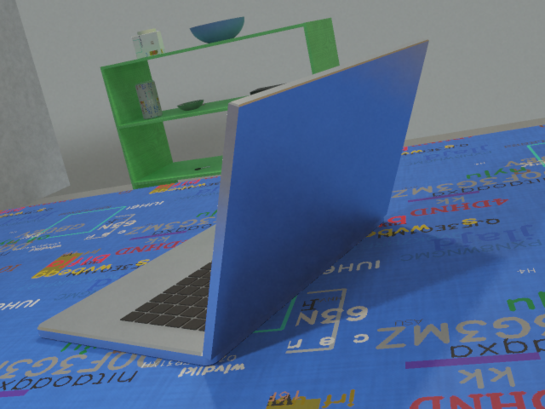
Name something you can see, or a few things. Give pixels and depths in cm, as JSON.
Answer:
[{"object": "laptop", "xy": [270, 214], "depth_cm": 46.8}]

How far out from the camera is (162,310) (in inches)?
22.42

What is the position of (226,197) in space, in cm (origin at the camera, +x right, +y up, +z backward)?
(-2.9, 0.5, -40.9)

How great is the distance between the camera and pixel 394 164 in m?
0.681

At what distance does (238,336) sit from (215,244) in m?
0.105

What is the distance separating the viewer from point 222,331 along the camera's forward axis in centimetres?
47.1

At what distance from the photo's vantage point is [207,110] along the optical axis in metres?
2.006

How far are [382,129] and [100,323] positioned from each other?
1.049ft

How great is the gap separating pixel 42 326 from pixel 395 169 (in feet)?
1.294

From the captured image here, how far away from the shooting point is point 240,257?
1.485 ft

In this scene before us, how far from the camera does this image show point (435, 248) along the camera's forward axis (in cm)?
61.3

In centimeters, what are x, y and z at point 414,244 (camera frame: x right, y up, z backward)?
(14.2, -4.1, -63.3)

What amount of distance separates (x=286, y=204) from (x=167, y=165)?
192.7 cm

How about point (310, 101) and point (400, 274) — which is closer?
point (310, 101)

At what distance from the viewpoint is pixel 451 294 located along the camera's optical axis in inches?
20.13

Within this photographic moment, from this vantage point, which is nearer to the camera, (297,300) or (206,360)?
(206,360)

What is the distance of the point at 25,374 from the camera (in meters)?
0.531

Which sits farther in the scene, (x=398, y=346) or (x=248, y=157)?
(x=398, y=346)
